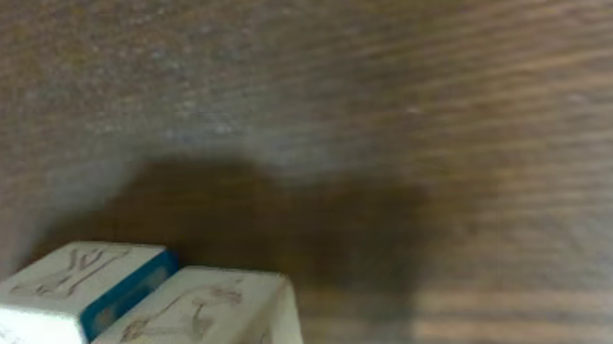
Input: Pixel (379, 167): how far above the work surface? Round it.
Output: 0 centimetres
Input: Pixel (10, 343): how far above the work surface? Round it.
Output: 3 centimetres
